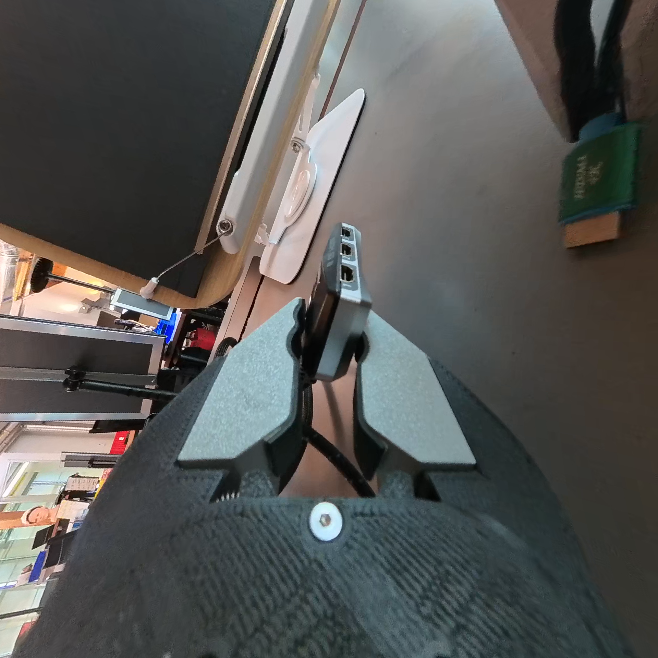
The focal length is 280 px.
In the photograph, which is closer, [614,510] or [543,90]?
[614,510]

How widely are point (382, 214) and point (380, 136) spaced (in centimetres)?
8.8

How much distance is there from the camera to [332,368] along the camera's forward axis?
10.5cm

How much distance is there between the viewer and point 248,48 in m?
0.207

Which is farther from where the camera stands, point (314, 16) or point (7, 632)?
point (7, 632)

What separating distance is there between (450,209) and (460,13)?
164 mm

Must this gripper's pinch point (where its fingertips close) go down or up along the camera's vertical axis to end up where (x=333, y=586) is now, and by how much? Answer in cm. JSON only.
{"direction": "down", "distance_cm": 5.5}

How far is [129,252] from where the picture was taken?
0.732ft

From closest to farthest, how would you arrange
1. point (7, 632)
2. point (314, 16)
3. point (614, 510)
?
point (614, 510), point (314, 16), point (7, 632)

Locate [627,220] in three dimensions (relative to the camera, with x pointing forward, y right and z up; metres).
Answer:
(0.092, 0.100, 0.036)

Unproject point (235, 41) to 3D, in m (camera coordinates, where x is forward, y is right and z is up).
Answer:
(0.207, -0.070, 0.216)

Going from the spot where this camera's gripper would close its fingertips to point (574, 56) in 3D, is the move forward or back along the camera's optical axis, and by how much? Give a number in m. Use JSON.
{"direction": "back", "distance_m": 0.064}

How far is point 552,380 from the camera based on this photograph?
0.320ft

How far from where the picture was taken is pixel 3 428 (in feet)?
16.298

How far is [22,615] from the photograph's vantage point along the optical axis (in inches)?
155.94

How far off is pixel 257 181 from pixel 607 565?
0.868 feet

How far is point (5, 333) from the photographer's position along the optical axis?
20.74 inches

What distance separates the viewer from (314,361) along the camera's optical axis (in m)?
0.105

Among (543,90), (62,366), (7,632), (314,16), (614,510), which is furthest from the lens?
(7,632)

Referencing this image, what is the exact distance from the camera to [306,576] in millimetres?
43

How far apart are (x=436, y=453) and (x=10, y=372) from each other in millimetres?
826

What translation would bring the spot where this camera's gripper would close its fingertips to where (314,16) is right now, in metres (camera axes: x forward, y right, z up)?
(0.051, -0.010, 0.216)

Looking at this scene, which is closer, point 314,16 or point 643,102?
point 643,102

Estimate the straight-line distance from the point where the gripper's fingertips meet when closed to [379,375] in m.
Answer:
0.073

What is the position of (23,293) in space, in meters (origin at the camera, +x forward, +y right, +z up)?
(4.562, -5.049, 0.592)

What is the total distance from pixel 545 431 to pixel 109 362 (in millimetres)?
778

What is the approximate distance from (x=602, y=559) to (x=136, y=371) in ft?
2.588
